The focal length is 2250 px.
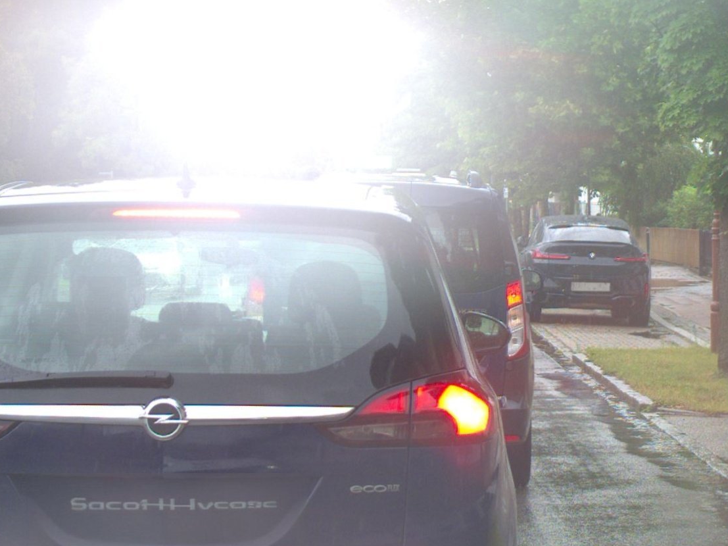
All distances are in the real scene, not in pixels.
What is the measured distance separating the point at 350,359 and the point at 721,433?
11087 millimetres

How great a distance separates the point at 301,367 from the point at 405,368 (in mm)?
269

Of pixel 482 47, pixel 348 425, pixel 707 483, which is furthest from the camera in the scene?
pixel 482 47

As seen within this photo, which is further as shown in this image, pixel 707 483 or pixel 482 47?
pixel 482 47

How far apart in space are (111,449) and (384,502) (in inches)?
26.5

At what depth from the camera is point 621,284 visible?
3291 cm

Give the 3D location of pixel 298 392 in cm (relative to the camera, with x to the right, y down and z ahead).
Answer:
(-16, 29, 548)

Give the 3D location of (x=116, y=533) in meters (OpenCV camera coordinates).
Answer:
(-0.61, 0.63, 5.54)

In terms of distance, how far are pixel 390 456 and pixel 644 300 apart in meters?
28.0

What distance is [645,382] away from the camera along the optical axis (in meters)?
20.0

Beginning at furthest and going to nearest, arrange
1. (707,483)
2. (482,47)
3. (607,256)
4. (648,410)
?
(482,47), (607,256), (648,410), (707,483)

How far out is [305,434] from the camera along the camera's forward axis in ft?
18.4

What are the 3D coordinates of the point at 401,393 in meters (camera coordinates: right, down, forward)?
(0.09, 0.30, 5.54)

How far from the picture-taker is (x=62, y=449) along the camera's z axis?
5522mm

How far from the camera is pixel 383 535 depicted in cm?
551

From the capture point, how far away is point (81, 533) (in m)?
5.51

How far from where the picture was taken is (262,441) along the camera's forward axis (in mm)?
5479

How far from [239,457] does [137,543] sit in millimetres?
319

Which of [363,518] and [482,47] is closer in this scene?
[363,518]

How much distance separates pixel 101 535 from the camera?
5.48 m

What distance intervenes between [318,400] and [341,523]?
0.99ft

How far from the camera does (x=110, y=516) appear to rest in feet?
18.0
